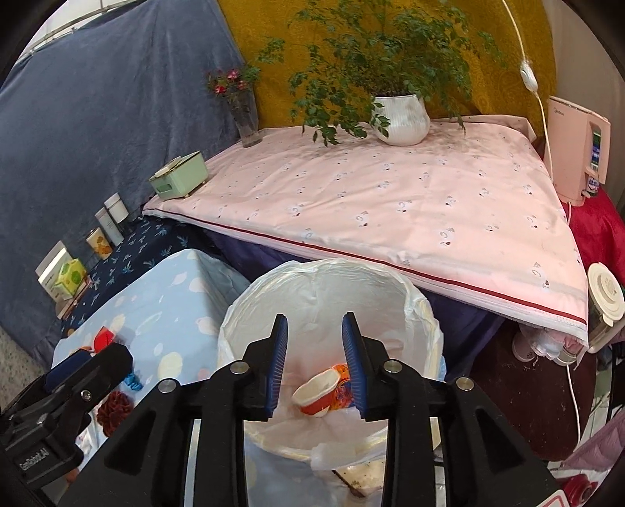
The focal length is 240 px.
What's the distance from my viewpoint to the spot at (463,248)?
256 millimetres from the camera.

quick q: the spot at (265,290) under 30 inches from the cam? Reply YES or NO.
YES

